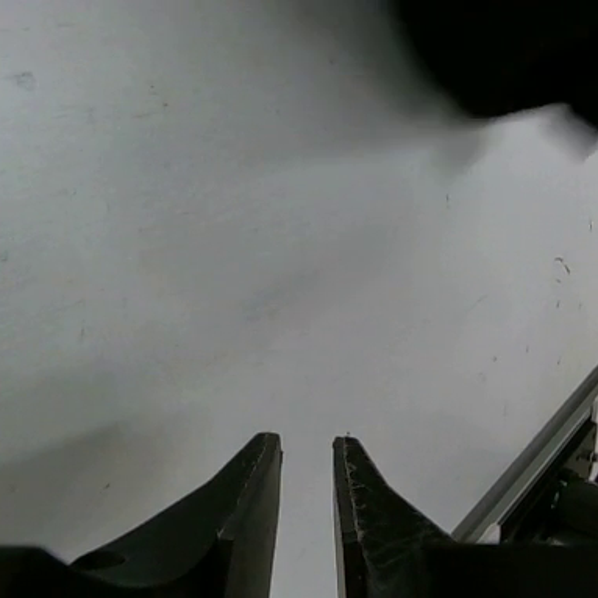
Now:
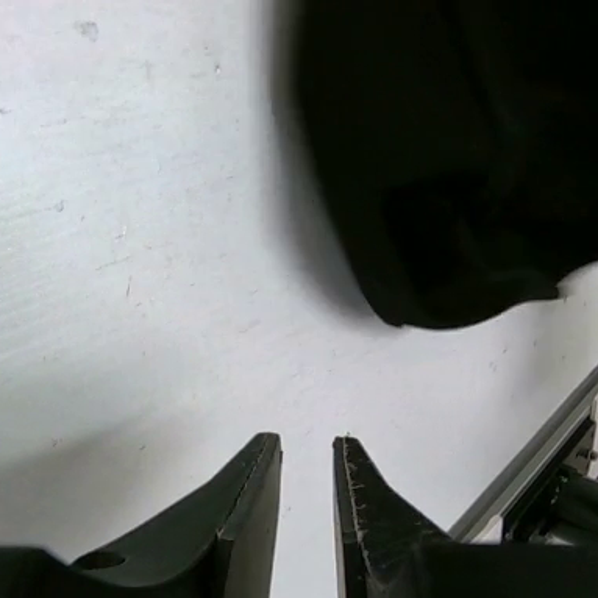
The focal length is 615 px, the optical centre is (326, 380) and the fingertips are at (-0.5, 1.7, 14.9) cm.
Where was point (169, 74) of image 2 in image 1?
[112, 116]
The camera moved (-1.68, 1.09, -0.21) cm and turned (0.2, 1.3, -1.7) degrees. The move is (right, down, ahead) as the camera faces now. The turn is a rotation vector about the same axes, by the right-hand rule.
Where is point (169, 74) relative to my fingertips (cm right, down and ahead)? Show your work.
In image 1: (112, 116)
Lens distortion: small
Without the rotation = (112, 116) rotated by (-0.2, -1.3, 1.7) degrees = (105, 110)
Shift in x = 105 − 169 = -64 px
Pixels from centre = 105 − 326 = -221 px
Depth = (focal length × move right − pixels from centre × move ahead) ÷ shift = (615 × (-1.68) − (-221) × (-0.21)) ÷ (-64) = (-1033.2 − 46.41) ÷ (-64) = -1079.61 ÷ (-64) = 16.9 cm
Right of the camera = (x − centre x) × depth ÷ focal length = (169 − 326) × 16.9 ÷ 615 = -4.3 cm
Down from the camera = (y − centre y) × depth ÷ focal length = (74 − 380) × 16.9 ÷ 615 = -8.4 cm
From the fingertips = (right, down, depth) − fingertips = (-4.3, -8.4, 16.9) − (-0.5, 1.7, 14.9) = (-3.8, -10.1, 2.0) cm
Between the fingers? no
